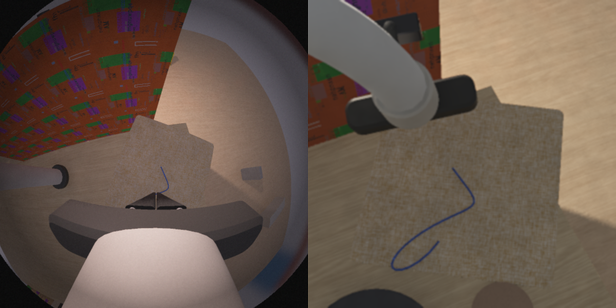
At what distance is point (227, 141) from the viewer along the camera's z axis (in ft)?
4.659

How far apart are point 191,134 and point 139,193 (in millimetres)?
281

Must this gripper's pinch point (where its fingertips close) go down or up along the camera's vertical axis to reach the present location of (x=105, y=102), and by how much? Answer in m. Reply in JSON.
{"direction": "up", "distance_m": 0.355}

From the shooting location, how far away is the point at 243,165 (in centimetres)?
139.5

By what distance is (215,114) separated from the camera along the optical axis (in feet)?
4.839

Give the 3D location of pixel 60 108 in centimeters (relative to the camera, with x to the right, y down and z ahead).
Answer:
(-54.5, -26.5, 47.3)

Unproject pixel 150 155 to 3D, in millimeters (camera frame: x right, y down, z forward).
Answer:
(-10, 5, 378)

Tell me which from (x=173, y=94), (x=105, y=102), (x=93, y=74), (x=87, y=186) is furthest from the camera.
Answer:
(x=173, y=94)

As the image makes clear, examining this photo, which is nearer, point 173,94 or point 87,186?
point 87,186

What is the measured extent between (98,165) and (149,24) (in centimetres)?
52.0

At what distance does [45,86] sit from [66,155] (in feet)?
1.177

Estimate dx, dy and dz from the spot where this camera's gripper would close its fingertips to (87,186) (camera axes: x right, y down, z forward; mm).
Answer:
(-229, 63, 200)

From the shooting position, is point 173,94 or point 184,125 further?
point 173,94

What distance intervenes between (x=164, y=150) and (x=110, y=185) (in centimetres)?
21.4

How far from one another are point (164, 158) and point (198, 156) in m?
0.129

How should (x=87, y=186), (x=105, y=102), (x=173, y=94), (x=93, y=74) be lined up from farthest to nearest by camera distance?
(x=173, y=94)
(x=105, y=102)
(x=93, y=74)
(x=87, y=186)

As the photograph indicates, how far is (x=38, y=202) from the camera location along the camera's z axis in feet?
0.908

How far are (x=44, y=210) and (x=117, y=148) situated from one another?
434mm

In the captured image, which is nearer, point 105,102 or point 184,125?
point 184,125

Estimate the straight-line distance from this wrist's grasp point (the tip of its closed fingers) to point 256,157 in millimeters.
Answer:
2294

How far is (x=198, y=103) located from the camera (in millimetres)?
1465

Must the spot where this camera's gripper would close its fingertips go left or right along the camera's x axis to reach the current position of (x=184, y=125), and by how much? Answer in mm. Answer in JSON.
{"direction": "right", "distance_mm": 114}

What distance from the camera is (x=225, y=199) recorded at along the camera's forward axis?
125.7cm

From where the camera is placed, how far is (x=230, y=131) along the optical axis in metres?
1.464

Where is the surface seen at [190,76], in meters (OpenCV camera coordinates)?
(0.617, -1.333, 1.573)

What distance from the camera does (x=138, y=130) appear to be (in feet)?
1.275

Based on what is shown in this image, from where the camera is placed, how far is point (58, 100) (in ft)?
1.337
